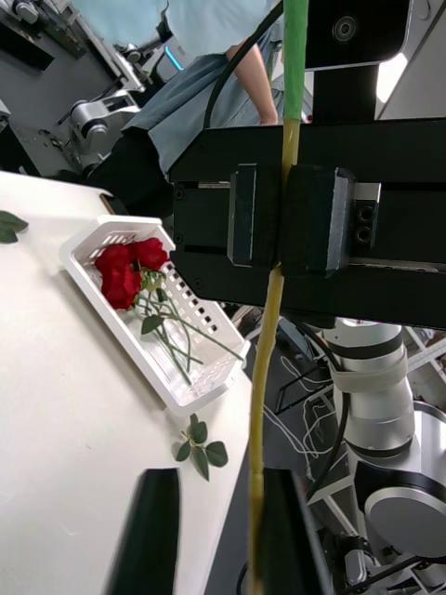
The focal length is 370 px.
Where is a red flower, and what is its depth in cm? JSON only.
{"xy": [152, 253], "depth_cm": 73.1}
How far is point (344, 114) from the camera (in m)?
0.155
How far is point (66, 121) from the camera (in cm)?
311.2
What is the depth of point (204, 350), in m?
0.847
